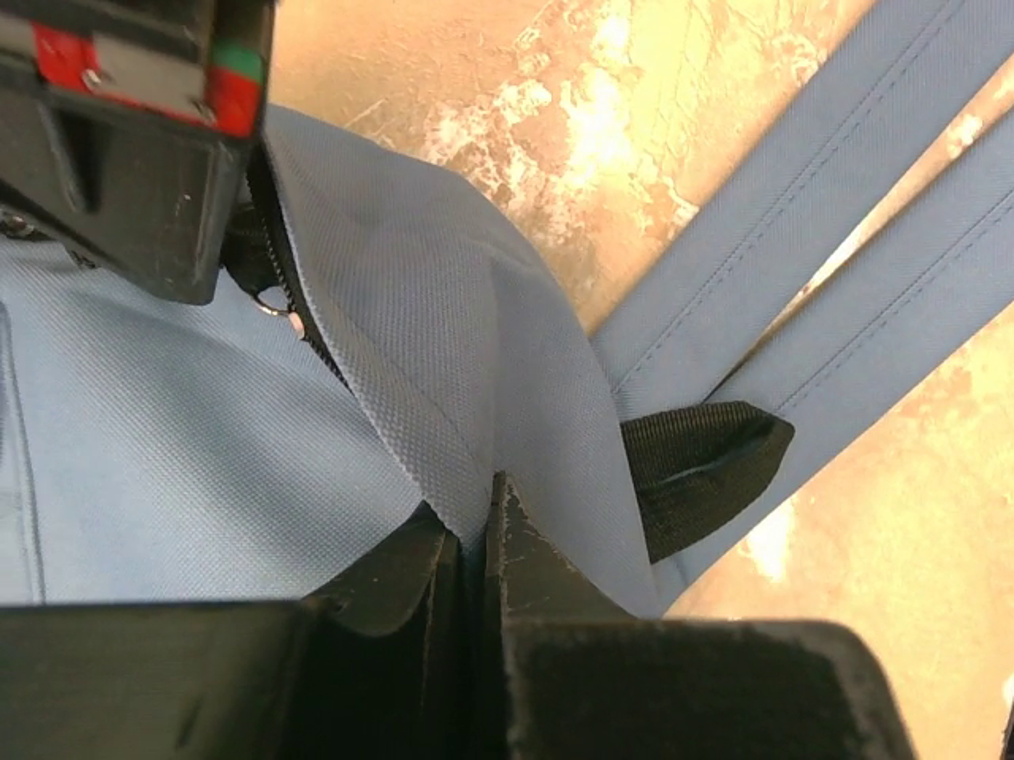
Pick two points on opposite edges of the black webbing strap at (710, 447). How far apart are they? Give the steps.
True size ~ 4.3 cm
Edge pixels: (701, 405), (727, 521)
Apparent size = sqrt((727 - 701)**2 + (521 - 405)**2) = 119 px
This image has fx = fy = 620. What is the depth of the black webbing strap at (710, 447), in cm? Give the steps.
Distance from the camera = focal length * true size / apparent size = 620 * 4.3 / 119 = 22.4 cm
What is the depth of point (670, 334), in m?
0.224
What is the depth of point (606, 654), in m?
0.032
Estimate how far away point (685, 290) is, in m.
0.223
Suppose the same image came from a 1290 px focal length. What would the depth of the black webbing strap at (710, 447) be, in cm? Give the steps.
Distance from the camera = focal length * true size / apparent size = 1290 * 4.3 / 119 = 46.6 cm
